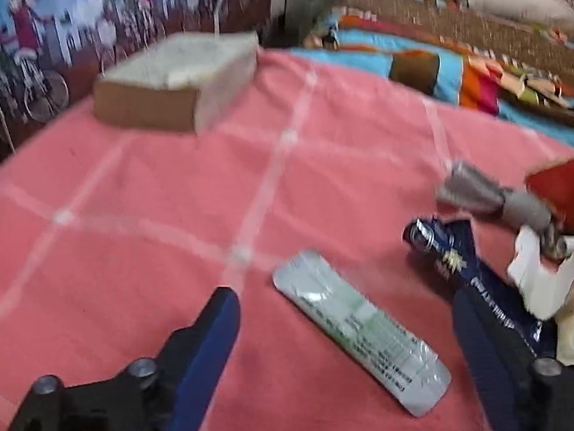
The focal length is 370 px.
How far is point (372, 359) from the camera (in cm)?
12.1
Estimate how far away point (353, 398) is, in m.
0.11
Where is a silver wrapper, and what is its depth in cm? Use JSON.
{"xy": [360, 331], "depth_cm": 12.7}
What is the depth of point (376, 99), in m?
0.29
